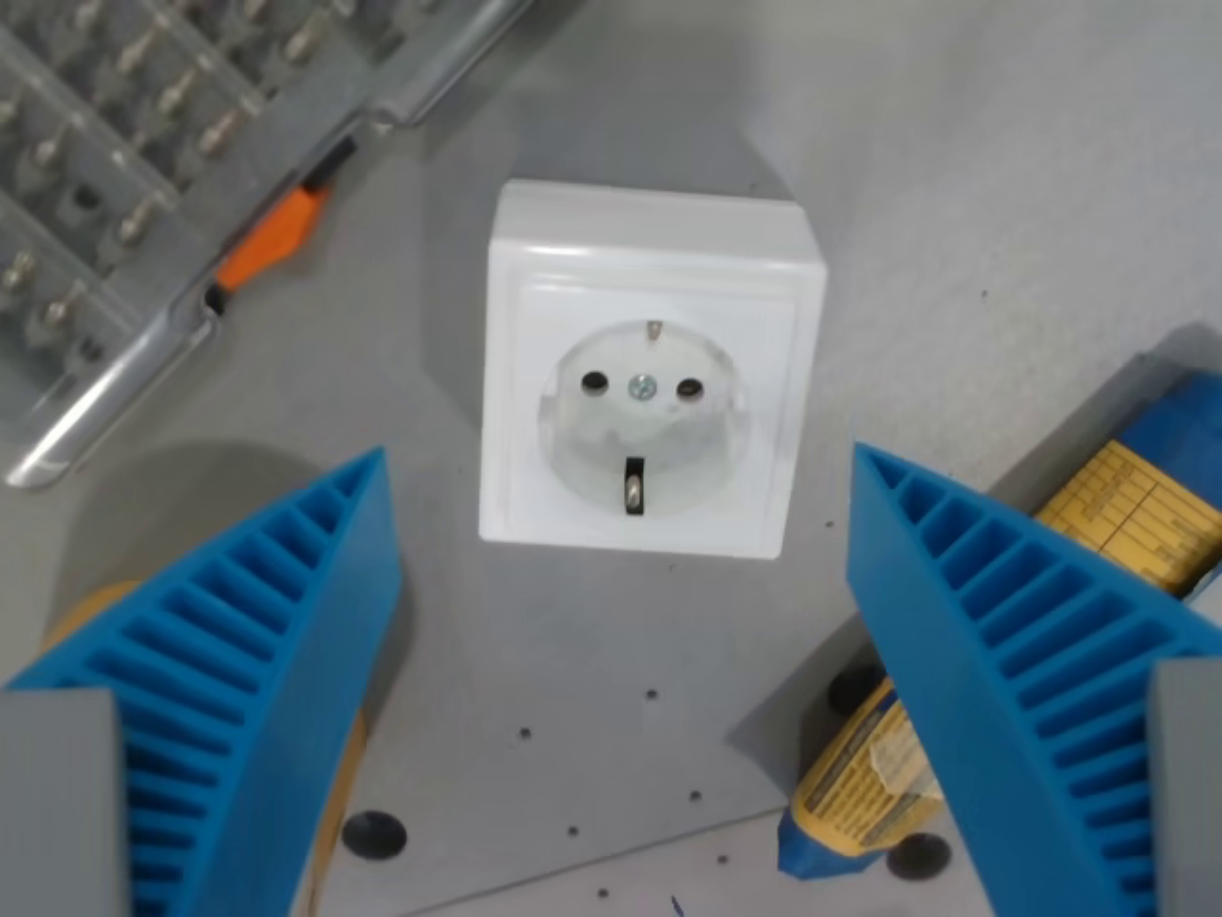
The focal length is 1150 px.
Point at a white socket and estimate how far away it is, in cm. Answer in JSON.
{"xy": [655, 316], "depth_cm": 20.6}
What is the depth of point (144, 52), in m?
0.215
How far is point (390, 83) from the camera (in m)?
0.214
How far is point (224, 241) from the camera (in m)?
0.229
